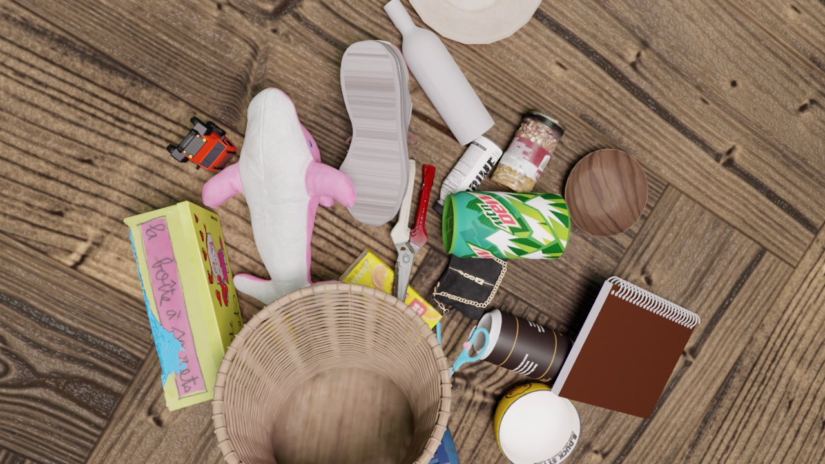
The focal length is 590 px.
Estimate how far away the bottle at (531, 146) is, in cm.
77.6
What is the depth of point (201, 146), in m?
0.670
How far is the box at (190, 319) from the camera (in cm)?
68.5
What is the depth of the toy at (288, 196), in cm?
71.5
